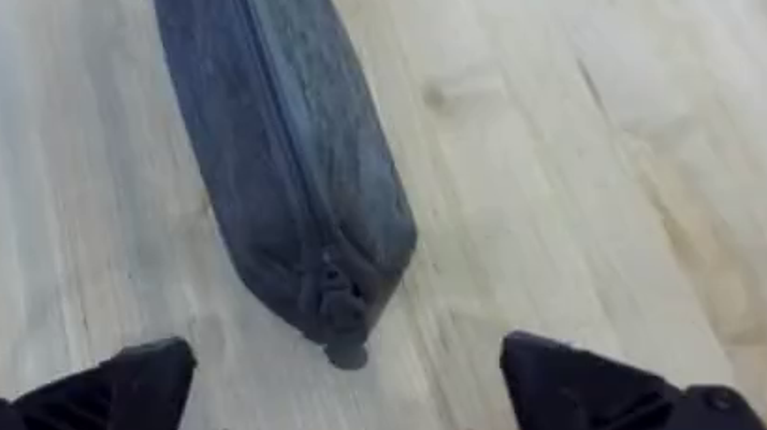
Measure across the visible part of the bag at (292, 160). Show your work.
Actual size ≈ 7.8 cm
Edge pixels: (208, 189), (382, 131)
Apparent size = sqrt((382 - 208)^2 + (189 - 131)^2) = 183 px
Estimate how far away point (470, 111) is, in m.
0.351
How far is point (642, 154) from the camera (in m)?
0.347
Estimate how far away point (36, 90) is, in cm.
34.0
